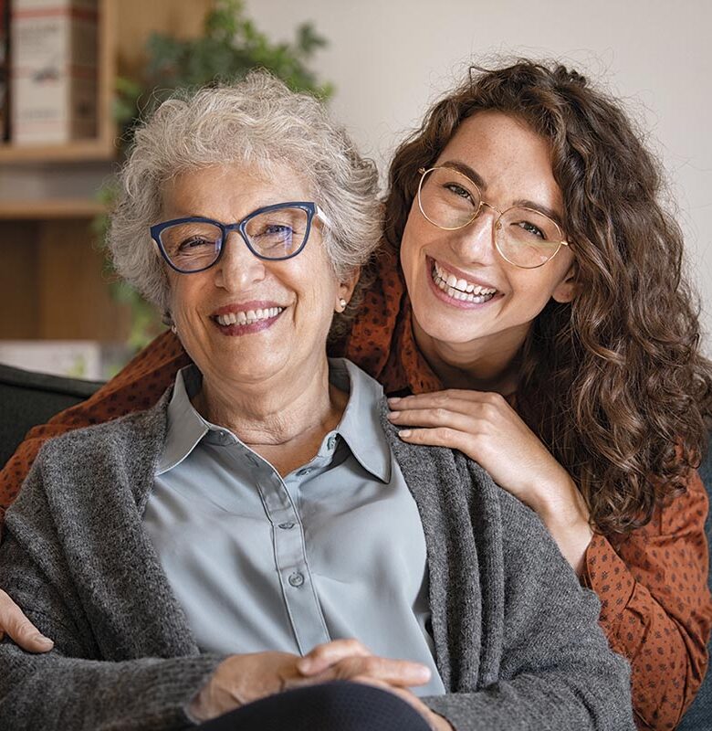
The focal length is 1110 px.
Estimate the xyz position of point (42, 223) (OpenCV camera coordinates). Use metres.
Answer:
(-1.17, -0.53, 4.16)

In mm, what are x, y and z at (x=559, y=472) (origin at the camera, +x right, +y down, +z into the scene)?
(320, 169, 1745)

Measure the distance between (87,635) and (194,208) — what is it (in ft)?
2.02

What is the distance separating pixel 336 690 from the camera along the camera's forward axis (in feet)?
3.76

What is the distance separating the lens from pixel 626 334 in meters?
1.80

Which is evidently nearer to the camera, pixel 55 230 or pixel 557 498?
pixel 557 498

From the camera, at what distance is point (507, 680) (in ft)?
4.99

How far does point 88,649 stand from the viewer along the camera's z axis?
60.0 inches

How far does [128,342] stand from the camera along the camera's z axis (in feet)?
12.8

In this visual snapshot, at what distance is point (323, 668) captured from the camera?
1.25 m

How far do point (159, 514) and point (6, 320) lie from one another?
2.90 metres

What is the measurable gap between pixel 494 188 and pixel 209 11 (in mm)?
2404

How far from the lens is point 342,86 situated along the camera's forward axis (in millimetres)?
3555

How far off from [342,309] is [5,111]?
2358 mm

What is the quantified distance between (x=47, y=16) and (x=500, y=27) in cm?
146

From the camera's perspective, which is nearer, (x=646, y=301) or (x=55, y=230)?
(x=646, y=301)

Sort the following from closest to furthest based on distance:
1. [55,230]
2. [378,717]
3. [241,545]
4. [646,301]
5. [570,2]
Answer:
[378,717], [241,545], [646,301], [570,2], [55,230]

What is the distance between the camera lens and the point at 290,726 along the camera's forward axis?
3.74 ft

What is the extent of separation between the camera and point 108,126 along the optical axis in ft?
11.6

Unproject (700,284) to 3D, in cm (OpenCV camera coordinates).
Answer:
(89, -21, 287)

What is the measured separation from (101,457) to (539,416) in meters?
0.75

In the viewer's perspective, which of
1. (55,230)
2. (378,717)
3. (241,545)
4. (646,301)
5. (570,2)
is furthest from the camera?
(55,230)

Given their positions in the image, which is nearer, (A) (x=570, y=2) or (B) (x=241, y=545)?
(B) (x=241, y=545)
